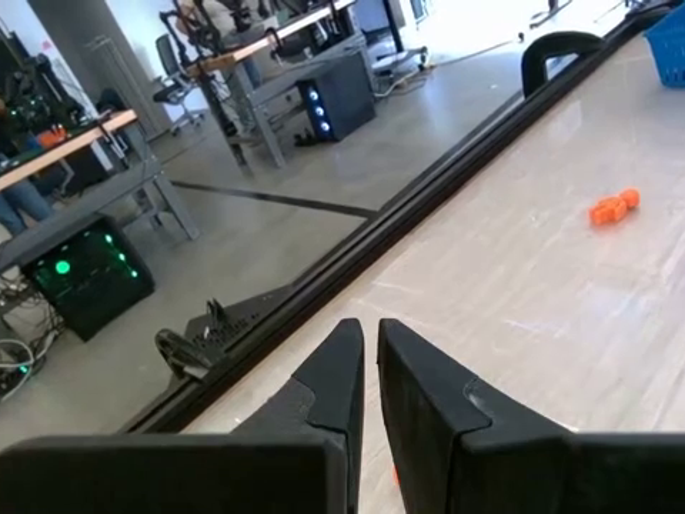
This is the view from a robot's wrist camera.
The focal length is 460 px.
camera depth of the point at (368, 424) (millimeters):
286
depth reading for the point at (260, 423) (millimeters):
60
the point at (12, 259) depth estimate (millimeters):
1993
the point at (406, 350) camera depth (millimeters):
87
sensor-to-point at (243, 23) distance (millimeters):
2701
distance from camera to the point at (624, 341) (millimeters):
262
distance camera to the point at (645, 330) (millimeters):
263
